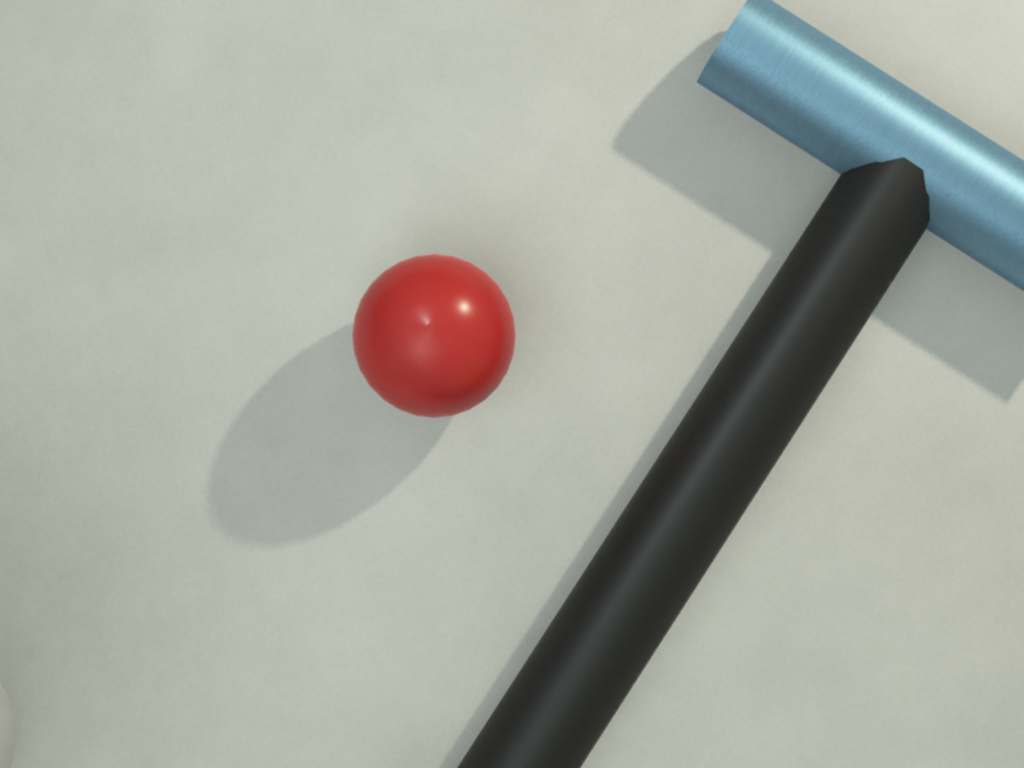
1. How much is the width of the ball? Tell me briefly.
0.038 metres or so.
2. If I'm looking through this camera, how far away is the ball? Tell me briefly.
Estimated at 0.406 metres.
